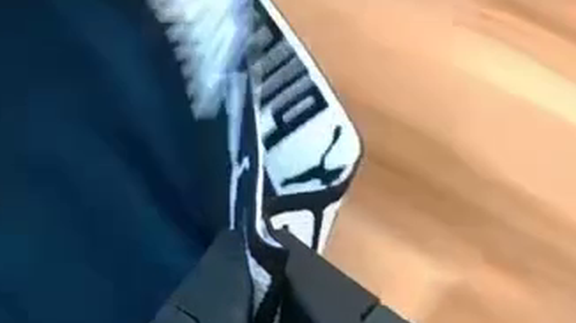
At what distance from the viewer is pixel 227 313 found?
0.071m

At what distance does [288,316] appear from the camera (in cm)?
8.2

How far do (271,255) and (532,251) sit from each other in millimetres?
212

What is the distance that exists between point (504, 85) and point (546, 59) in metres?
0.020

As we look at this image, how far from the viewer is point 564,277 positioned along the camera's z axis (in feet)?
0.879

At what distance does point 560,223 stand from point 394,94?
0.308ft

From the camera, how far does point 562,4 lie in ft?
0.890

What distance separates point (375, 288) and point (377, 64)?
0.375ft

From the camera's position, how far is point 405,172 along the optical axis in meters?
0.296

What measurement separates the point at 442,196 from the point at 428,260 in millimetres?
32

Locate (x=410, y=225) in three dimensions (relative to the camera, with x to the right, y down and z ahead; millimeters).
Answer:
(59, 31, 294)

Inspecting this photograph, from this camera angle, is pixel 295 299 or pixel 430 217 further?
pixel 430 217

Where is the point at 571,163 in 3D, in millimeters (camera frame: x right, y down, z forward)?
(121, 1, 268)

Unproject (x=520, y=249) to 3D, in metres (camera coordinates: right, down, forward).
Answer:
(0.103, 0.040, 0.275)

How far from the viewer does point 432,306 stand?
11.38 inches

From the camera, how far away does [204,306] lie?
0.073m

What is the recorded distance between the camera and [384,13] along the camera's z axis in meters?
0.302

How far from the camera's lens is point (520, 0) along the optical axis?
0.278m

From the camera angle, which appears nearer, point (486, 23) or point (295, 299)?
point (295, 299)

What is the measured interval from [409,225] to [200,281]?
22.5cm
